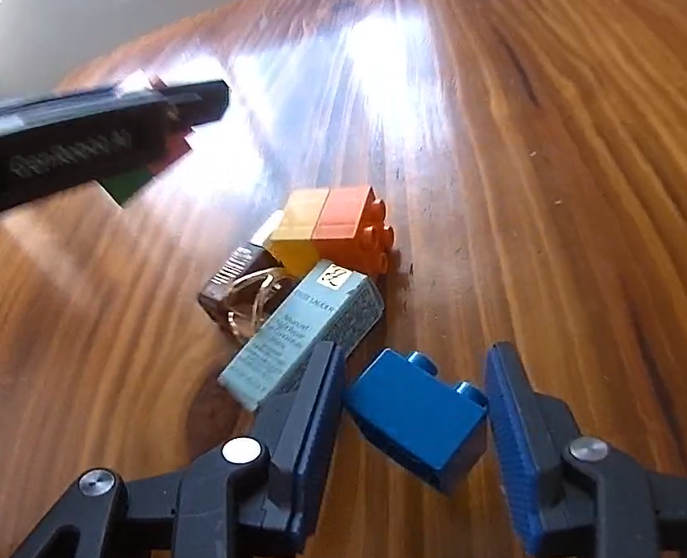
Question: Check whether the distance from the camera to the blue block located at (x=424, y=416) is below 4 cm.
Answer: No.

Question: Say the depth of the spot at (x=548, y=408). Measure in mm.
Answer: I'd estimate 87 mm.

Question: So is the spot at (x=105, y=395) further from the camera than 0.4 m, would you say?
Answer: No.

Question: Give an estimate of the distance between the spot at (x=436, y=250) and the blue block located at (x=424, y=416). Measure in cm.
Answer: Roughly 12.0 cm.

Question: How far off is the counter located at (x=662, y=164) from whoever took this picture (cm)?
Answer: I'd estimate 20.4 cm.

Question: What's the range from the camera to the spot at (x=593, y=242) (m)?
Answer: Approximately 0.190 m.

